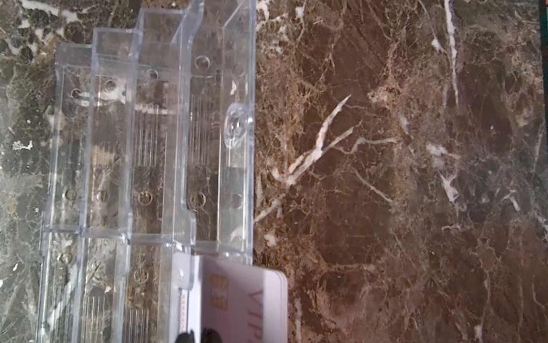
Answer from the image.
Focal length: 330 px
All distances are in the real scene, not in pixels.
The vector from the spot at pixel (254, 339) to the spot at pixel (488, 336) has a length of 23cm.
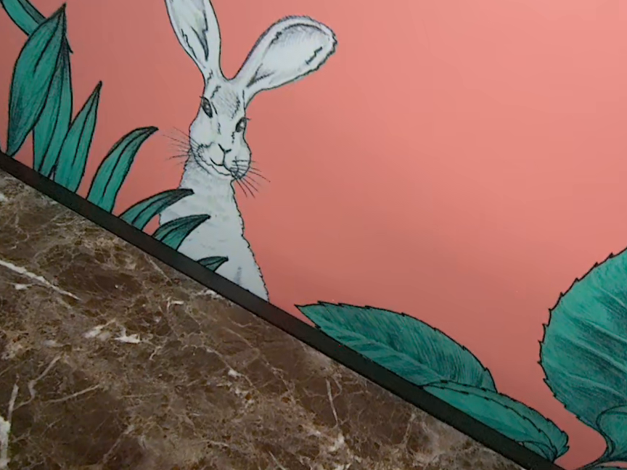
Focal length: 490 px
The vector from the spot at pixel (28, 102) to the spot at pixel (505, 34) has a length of 49cm.
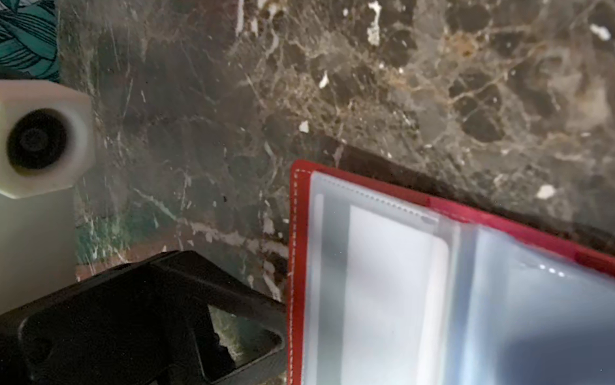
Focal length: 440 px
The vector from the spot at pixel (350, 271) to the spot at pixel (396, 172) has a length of 3cm.
